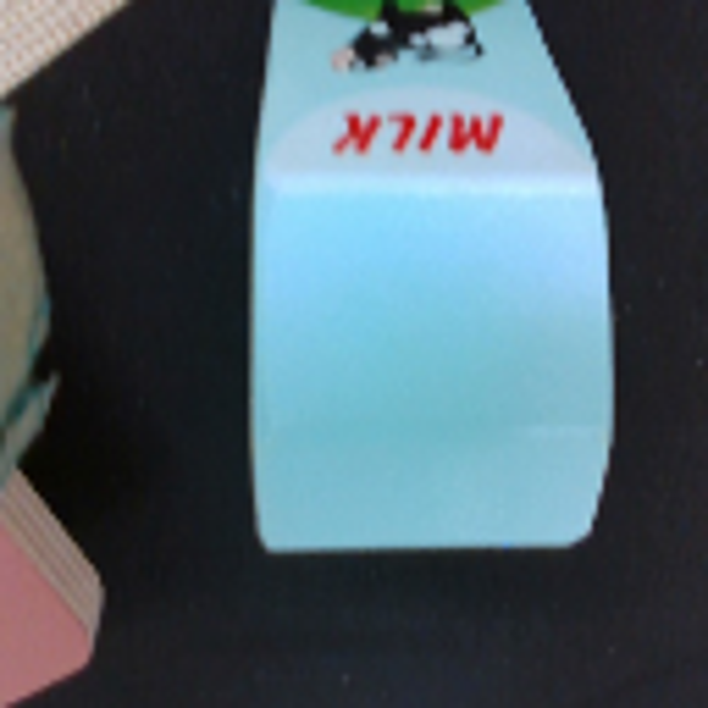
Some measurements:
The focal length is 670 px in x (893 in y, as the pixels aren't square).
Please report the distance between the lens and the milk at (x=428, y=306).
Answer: Around 8.4 cm.
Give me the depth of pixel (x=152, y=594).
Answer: Pixel (x=152, y=594) sits about 20.6 cm away.
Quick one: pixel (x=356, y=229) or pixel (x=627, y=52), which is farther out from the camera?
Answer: My answer is pixel (x=627, y=52).
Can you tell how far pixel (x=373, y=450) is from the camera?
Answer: Maybe 8.8 cm.
